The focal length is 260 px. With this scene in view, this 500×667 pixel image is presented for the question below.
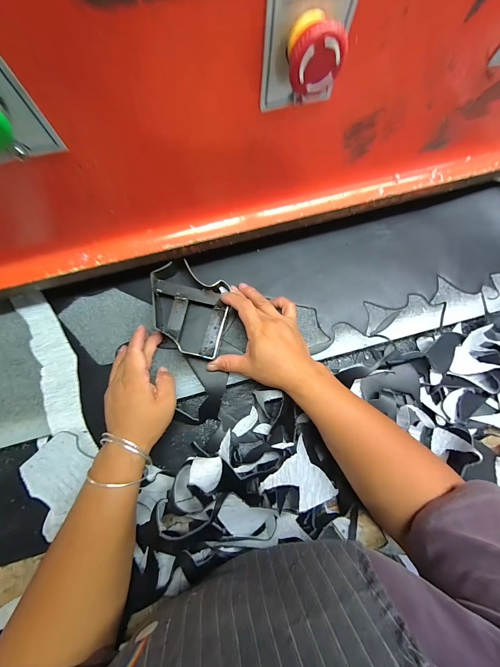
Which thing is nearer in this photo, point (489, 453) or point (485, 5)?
point (485, 5)

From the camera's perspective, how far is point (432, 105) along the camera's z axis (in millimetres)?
254

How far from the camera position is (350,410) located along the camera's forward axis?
29.7 centimetres

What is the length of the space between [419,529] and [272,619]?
0.159m

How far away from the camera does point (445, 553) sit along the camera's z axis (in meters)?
0.212

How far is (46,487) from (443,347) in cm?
57.7

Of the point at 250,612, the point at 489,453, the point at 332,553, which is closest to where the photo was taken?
the point at 250,612

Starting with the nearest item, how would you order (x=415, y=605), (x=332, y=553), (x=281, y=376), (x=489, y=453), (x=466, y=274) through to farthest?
1. (x=415, y=605)
2. (x=332, y=553)
3. (x=281, y=376)
4. (x=489, y=453)
5. (x=466, y=274)

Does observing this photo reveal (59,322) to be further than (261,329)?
Yes

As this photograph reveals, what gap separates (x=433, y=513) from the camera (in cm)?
24.1

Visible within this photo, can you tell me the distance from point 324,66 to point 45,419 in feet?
1.506

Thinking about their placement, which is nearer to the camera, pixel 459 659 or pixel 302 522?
pixel 459 659

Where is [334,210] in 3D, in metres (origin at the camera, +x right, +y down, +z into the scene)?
(0.111, -0.162, 0.346)

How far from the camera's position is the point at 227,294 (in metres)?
0.333

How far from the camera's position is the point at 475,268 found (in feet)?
1.340

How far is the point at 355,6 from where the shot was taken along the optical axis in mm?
166

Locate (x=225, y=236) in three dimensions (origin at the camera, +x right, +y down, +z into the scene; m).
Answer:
(-0.030, -0.122, 0.330)

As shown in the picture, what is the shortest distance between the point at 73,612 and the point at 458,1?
22.38 inches

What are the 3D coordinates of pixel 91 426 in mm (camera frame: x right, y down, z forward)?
(-207, 122, 344)

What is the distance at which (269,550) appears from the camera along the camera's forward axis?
23.5cm

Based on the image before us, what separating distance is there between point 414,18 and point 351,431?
34.7 centimetres

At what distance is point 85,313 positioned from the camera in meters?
0.370

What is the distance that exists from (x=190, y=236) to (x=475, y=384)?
0.451m
